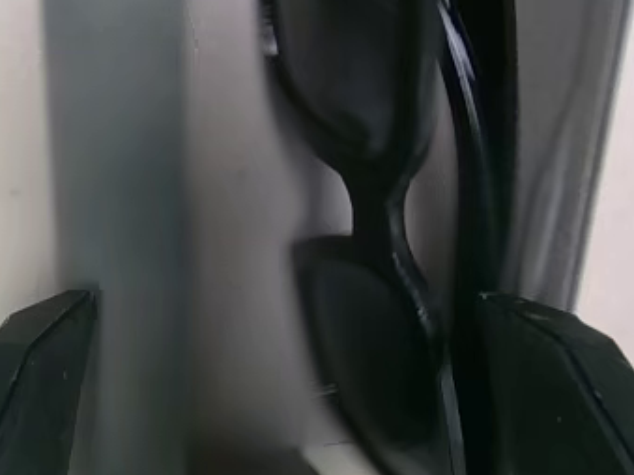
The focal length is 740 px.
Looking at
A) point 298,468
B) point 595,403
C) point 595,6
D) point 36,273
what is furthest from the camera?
point 298,468

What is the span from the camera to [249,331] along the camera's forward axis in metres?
0.159

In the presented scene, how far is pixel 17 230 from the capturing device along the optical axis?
0.439 ft

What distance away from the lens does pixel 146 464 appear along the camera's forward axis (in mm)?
139

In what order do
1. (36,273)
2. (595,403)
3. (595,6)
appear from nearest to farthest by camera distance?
(595,403), (595,6), (36,273)

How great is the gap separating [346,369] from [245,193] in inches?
1.63

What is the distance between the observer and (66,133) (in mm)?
124

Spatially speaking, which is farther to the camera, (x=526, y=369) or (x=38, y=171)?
(x=38, y=171)

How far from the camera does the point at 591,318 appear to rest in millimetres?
204

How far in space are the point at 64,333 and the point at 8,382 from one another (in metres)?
0.017

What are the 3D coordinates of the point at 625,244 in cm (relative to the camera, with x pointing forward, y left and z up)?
(20.0, -7.8, -0.2)

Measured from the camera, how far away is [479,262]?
12.7cm

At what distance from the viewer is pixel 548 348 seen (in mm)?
104

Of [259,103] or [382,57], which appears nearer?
[382,57]

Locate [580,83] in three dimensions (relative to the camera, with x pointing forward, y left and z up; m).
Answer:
(0.118, -0.039, 0.023)

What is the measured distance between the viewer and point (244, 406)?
0.164 meters

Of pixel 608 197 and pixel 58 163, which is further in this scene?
pixel 608 197

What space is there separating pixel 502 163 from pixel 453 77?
16 millimetres

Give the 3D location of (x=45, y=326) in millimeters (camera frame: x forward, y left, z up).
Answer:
(101, 39, -13)

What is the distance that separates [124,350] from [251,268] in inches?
1.37

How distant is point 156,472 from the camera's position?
14.0 centimetres

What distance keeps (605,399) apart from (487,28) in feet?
0.193
